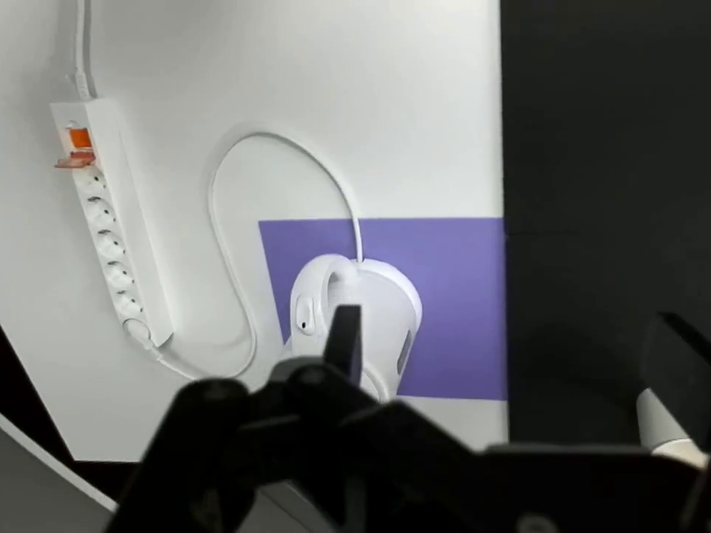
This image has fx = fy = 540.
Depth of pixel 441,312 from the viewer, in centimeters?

66.6 cm

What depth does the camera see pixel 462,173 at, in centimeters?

58.2 cm

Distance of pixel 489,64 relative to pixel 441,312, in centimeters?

29.4 cm

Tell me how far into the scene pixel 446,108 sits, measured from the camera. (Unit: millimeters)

557 mm

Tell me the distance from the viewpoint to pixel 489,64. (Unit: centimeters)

52.7 cm

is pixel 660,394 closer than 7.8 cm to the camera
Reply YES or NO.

NO

